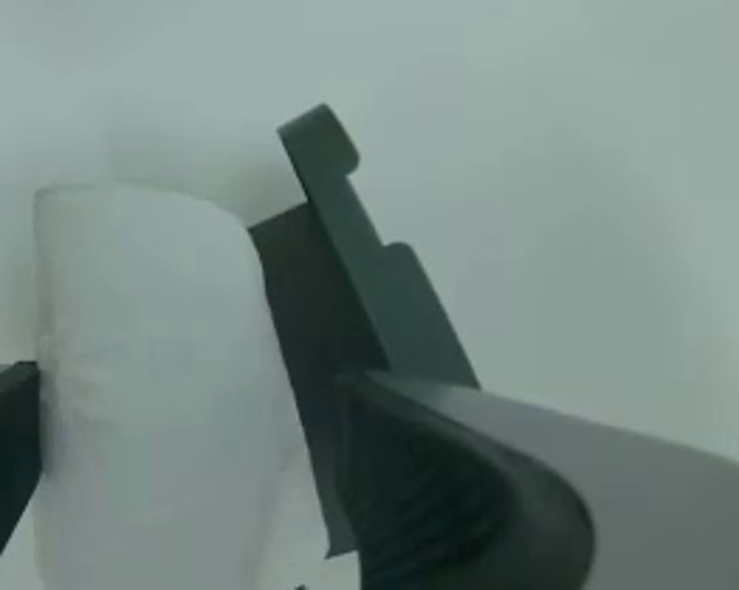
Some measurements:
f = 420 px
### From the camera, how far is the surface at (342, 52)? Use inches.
Its depth is about 9.8 inches.

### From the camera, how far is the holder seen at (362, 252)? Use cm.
Around 13.0 centimetres.

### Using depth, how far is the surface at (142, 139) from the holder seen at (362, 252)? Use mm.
Approximately 205 millimetres.

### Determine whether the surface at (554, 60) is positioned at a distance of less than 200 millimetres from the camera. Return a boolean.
False

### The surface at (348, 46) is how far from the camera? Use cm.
Looks like 24.9 centimetres.

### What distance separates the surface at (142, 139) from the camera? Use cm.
24.4 centimetres, roughly.

